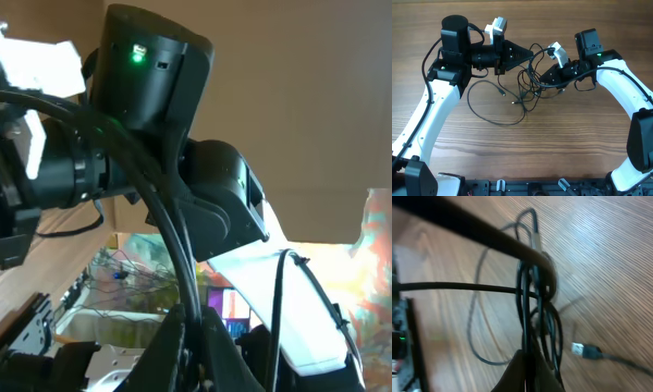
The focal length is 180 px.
viewer distance to the plug at x=578, y=349 (centimetres)	20.1
deeper object, the spot at x=411, y=235 vs the spot at x=477, y=346	spot at x=411, y=235
the spot at x=436, y=291 distance to camera (centimetres)	44.3
the spot at x=408, y=275 depth beyond the spot at x=611, y=341 (centimetres)	40.7
